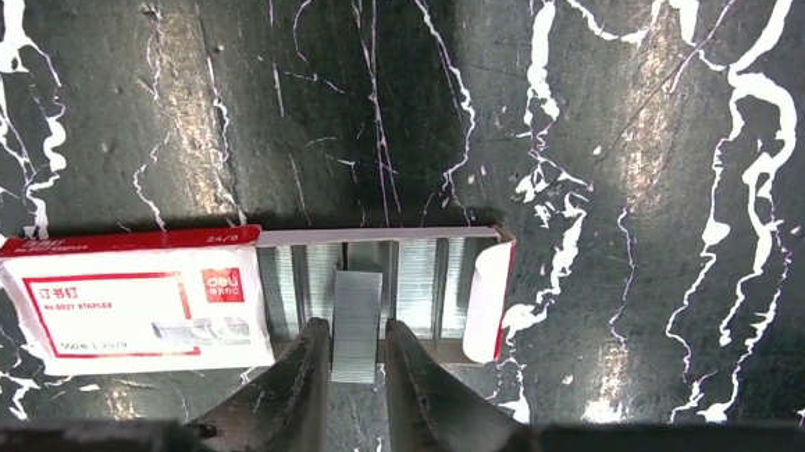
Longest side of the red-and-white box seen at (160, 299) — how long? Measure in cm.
6.7

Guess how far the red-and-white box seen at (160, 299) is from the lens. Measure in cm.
14.3

